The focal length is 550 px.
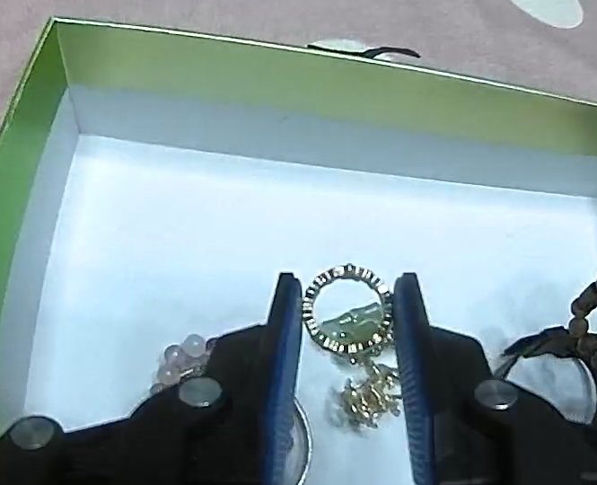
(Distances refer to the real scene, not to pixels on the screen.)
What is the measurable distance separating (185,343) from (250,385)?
0.356 feet

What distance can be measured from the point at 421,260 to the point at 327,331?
0.057 meters

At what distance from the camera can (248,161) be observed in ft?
0.787

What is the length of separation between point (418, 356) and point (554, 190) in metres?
0.206

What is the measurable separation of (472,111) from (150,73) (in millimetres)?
125

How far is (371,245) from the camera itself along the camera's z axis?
23.6 centimetres

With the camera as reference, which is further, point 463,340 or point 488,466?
point 463,340

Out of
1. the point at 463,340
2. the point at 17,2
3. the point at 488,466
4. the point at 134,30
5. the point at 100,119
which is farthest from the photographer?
the point at 17,2

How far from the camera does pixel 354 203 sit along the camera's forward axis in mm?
242

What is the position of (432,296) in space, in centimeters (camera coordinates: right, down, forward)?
(5.7, 2.4, 23.2)

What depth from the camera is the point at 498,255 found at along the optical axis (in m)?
0.245

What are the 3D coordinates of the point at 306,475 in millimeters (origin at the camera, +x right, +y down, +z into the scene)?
(2, 88, 194)

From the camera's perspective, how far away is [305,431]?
199 mm

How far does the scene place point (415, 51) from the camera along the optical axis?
29.2 centimetres

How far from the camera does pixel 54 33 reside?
0.551ft

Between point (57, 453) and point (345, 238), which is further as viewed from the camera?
point (345, 238)

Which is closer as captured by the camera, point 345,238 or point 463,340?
point 463,340

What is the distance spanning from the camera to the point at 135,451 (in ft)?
0.241

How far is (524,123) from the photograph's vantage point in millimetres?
210

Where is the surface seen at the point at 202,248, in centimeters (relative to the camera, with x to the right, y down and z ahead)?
(-3.9, 0.3, 22.2)

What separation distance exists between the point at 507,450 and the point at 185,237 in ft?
0.561

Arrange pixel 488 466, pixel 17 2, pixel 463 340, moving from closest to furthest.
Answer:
pixel 488 466 → pixel 463 340 → pixel 17 2

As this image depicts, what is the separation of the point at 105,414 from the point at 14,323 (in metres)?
0.046
